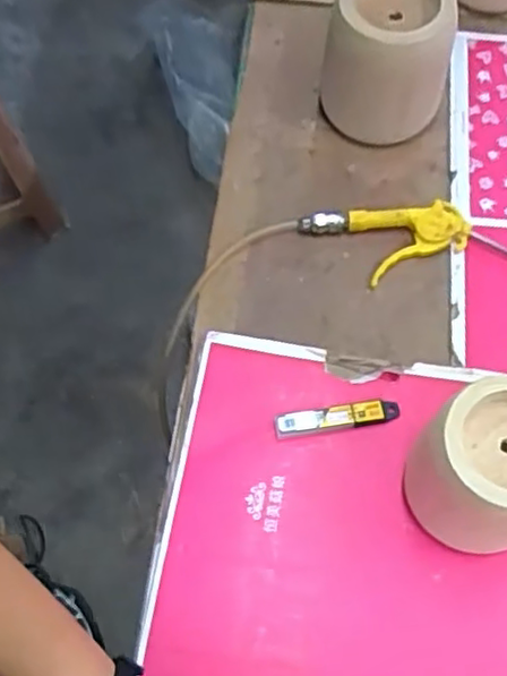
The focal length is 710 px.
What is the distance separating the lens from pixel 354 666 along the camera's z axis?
614 mm

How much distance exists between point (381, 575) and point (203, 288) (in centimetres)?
37.2

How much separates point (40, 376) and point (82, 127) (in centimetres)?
64.9

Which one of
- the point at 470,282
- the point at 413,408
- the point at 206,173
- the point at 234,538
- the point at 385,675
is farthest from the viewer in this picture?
the point at 206,173

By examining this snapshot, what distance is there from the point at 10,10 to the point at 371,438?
64.75 inches

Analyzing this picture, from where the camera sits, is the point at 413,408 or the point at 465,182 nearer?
the point at 413,408

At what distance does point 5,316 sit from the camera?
60.50 inches

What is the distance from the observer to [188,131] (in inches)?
66.86

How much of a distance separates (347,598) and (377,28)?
59.5 cm

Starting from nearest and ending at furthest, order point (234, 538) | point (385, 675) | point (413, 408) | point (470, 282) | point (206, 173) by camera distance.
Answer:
point (385, 675) < point (234, 538) < point (413, 408) < point (470, 282) < point (206, 173)

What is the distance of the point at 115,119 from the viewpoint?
1795mm

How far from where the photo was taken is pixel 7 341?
1.52m

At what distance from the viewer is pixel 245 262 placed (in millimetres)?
837

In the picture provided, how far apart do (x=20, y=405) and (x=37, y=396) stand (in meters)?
0.04

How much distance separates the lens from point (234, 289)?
0.82 m

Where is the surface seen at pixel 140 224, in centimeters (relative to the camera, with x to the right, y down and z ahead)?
(-26.1, -24.5, 174.2)

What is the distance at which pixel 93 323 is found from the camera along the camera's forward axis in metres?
1.52

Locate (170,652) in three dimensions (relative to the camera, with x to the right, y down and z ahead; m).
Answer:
(-0.079, 0.297, 0.624)

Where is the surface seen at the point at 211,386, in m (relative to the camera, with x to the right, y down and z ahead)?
(-0.044, 0.055, 0.749)

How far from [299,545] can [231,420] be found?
14.6 cm

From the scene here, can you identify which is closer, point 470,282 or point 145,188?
point 470,282

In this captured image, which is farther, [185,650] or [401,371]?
[401,371]

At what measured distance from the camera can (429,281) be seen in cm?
81.7
